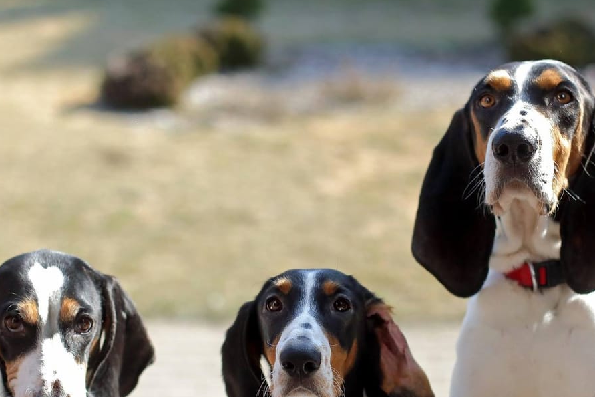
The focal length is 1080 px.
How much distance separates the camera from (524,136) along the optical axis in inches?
102

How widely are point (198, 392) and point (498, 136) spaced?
478cm

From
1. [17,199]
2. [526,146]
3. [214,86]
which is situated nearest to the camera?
[526,146]

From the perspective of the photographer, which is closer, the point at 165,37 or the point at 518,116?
the point at 518,116

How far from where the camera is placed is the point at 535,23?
1731cm

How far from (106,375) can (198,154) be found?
9626 mm

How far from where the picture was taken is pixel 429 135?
510 inches

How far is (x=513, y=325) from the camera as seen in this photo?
2.78 m

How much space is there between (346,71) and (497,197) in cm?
1236

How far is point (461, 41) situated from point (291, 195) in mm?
6424

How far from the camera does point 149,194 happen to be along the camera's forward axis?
11.6m

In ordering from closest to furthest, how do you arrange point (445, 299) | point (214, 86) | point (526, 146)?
1. point (526, 146)
2. point (445, 299)
3. point (214, 86)

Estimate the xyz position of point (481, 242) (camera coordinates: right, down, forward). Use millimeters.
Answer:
(479, 114, 2802)

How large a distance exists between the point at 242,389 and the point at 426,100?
1138 cm

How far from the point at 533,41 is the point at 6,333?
1258 cm

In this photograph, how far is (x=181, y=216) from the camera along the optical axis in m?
11.1

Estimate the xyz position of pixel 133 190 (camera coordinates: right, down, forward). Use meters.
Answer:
(-1.77, -0.09, 11.72)

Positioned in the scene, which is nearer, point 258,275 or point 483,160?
point 483,160

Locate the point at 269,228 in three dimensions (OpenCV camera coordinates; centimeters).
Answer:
(-28, 31, 1089)

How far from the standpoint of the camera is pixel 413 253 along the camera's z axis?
2.98 m

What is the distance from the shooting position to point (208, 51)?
15.3 metres

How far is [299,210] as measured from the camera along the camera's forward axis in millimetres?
11332

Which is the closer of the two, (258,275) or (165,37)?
(258,275)
